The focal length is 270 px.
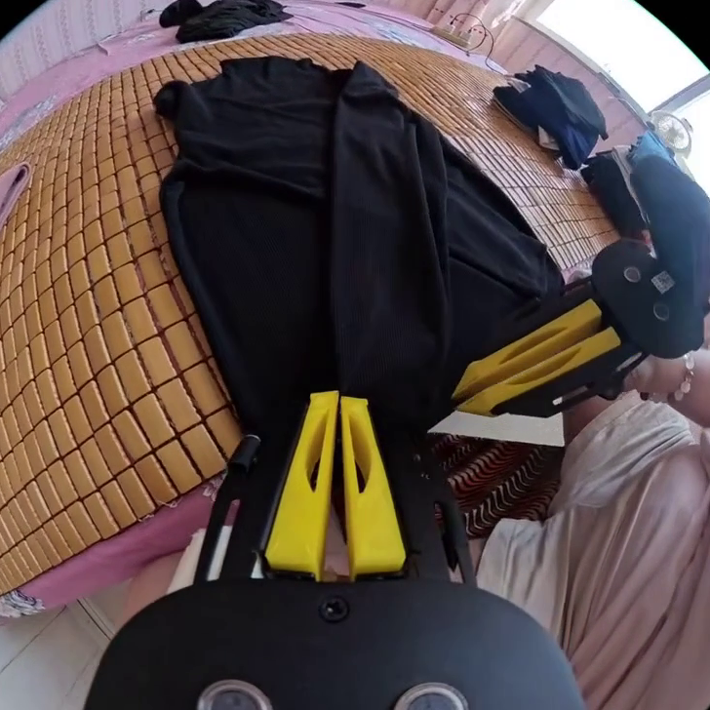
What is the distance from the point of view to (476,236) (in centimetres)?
29.3

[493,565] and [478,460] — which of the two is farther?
[478,460]

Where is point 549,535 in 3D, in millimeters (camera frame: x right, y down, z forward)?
(198, 170, 193)

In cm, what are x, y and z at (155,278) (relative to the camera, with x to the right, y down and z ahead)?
(-17.0, -7.2, 19.8)

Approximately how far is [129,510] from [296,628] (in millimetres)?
218

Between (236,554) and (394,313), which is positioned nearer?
(236,554)

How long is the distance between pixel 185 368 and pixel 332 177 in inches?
9.10

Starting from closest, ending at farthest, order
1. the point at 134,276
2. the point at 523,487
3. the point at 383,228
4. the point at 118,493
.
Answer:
the point at 118,493, the point at 134,276, the point at 383,228, the point at 523,487

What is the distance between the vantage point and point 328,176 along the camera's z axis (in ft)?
0.851

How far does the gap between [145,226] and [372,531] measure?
30.1 cm

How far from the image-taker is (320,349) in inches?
8.61

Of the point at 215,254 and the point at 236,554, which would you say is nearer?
the point at 236,554

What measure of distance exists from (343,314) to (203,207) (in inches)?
6.69

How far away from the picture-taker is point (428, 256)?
0.256 metres

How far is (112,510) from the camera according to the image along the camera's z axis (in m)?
0.146

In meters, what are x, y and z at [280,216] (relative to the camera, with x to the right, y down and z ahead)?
(-0.067, -0.130, 0.235)

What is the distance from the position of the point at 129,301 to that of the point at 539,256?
1.540 feet

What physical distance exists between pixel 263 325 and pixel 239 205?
12.4cm

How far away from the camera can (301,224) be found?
0.239m

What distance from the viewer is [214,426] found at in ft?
0.611

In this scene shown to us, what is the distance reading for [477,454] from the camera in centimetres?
46.5

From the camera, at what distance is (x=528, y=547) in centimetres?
19.0

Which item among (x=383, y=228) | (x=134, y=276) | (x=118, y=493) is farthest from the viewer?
(x=383, y=228)
